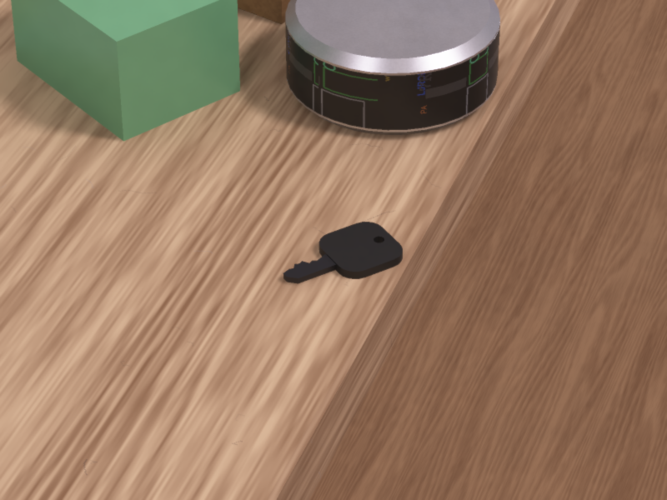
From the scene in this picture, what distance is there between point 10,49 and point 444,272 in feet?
4.509

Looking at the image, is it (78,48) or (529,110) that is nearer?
(78,48)

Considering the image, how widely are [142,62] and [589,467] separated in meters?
1.249

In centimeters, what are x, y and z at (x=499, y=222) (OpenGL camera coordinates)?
(17.4, 2.9, -234.5)

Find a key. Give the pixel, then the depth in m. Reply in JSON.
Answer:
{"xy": [351, 253], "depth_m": 0.810}

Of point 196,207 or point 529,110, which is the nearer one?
point 196,207

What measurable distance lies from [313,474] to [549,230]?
160.2 centimetres

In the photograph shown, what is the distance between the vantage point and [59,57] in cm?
89.0

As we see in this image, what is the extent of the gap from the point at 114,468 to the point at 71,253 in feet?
0.387

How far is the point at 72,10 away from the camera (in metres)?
0.865

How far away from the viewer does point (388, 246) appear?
0.813 meters

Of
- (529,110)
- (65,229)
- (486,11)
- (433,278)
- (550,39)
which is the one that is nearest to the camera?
(65,229)

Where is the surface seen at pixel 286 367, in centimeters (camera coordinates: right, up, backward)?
(-1.6, -4.0, -76.4)

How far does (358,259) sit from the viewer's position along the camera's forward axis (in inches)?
31.76

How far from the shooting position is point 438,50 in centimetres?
86.1

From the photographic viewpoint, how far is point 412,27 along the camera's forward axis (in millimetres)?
874

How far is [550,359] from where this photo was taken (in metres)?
2.165

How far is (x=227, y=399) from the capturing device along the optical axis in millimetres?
751
